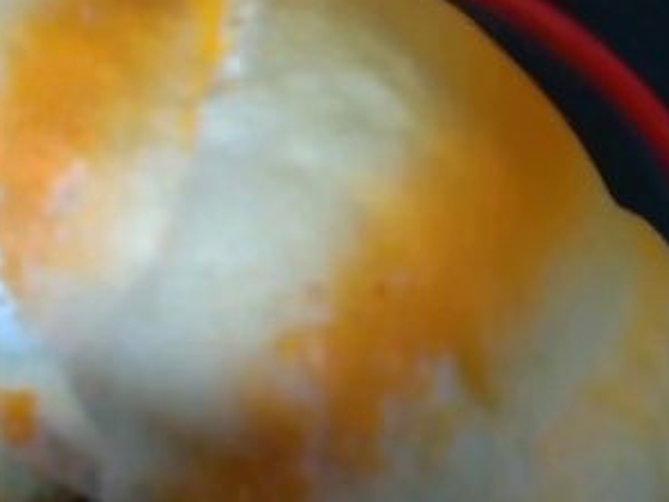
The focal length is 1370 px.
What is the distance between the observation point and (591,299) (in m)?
0.09

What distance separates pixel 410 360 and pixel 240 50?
23 mm

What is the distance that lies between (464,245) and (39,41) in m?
0.03

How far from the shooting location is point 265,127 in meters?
0.09

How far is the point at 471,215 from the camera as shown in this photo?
8.7cm

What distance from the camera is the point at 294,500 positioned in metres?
0.08

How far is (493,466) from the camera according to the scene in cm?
8.7

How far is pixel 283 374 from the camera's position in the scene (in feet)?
0.27

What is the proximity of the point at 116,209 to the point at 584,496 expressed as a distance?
0.114ft

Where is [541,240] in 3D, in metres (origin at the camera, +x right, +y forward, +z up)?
(0.014, 0.091, 0.001)

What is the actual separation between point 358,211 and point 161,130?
0.045ft

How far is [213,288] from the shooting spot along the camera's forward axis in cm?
8.3

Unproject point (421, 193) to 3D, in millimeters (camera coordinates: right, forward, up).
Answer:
(5, 85, 4)

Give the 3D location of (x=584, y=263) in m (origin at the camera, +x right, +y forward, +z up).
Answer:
(0.017, 0.094, -0.001)

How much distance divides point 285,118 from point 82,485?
0.03m

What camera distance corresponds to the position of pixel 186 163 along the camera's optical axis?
0.09m

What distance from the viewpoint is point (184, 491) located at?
85 millimetres

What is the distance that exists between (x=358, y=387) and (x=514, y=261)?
0.046ft
